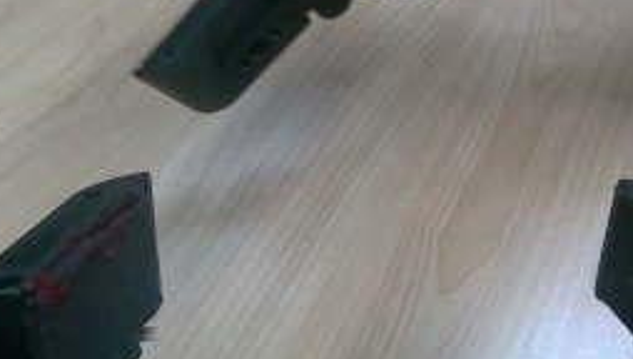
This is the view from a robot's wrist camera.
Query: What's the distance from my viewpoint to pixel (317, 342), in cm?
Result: 19.7 cm
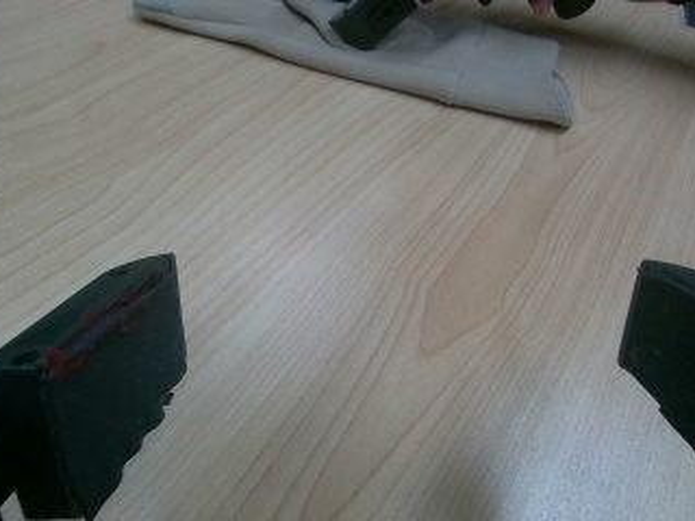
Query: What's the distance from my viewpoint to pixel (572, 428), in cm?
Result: 12.8 cm
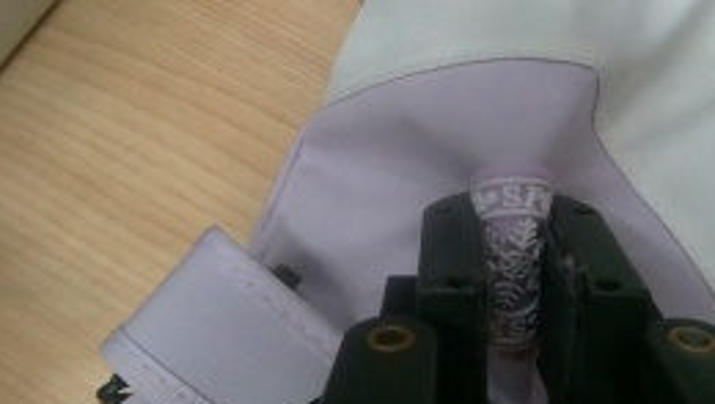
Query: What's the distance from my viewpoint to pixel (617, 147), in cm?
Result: 11.5 cm
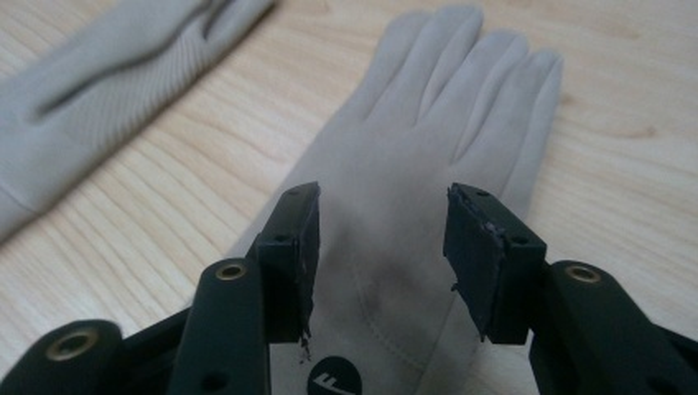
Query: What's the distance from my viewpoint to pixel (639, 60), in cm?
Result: 16.7 cm
